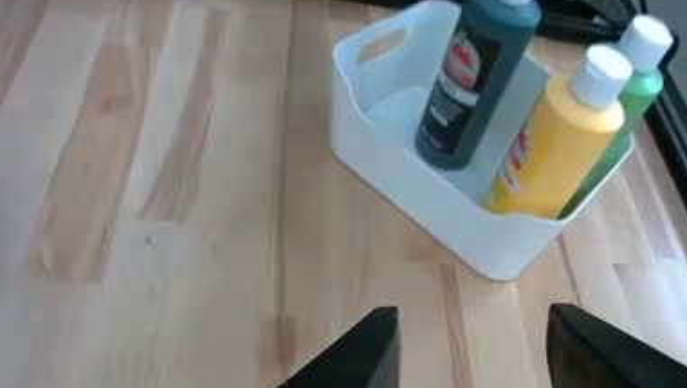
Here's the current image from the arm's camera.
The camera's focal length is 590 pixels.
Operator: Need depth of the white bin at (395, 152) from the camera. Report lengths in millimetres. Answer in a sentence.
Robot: I'd say 393 mm.
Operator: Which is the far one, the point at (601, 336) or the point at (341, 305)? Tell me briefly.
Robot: The point at (341, 305), by depth.
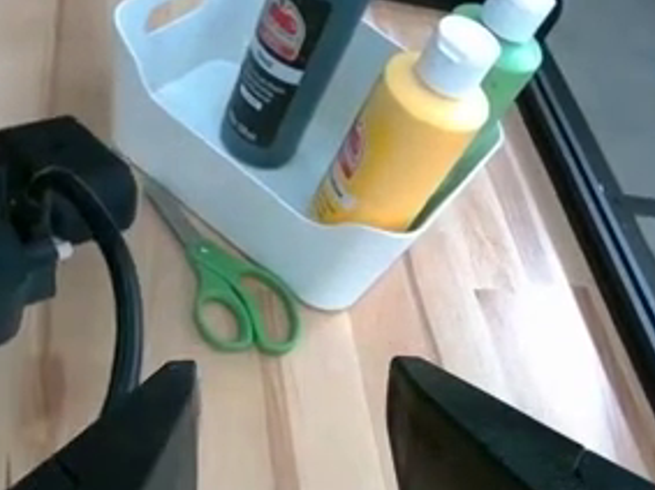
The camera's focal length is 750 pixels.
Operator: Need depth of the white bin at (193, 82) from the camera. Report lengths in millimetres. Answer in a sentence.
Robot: I'd say 483 mm.
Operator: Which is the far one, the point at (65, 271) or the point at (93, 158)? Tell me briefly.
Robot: The point at (65, 271), by depth.
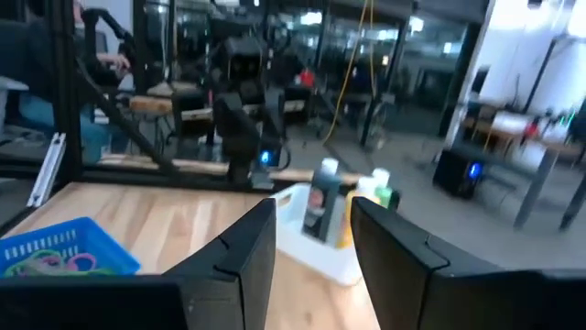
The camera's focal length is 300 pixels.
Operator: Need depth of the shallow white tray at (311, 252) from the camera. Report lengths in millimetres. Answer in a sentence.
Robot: I'd say 481 mm.
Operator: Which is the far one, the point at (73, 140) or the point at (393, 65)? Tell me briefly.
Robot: The point at (393, 65), by depth.
